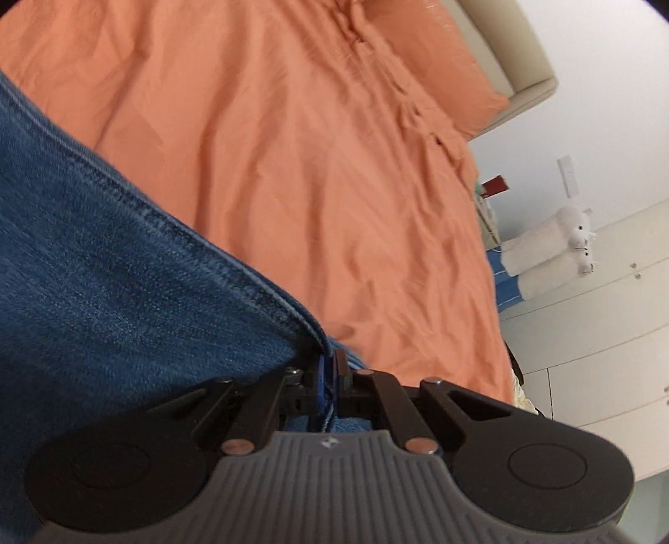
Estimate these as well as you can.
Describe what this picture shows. A black gripper pinches a piece of blue denim in a bedroom, with an orange-covered bed, white furniture and two white plush toys in view.
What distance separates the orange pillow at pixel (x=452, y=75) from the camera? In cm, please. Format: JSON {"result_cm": 73.1}
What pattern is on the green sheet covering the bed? The sheet is orange and plain, not green.
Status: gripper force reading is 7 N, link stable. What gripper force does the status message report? 7 N
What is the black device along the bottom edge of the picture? It is a two-fingered gripper.
